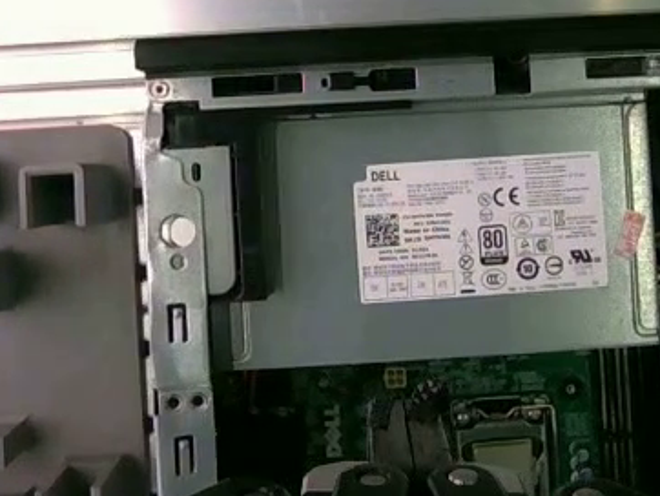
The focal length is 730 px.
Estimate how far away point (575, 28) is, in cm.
21.4
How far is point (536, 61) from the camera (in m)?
0.216
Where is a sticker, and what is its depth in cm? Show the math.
Pixel: (473, 227)
Edge pixels: (355, 235), (603, 218)
Span in pixels = √((603 − 355)² + (235 − 218)²) = 249 px
True span ≈ 7.7 cm
Distance from the camera = focal length × true span ÷ span in pixels = 730 × 7.7 ÷ 249 = 22.6 cm
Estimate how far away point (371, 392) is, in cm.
36.1
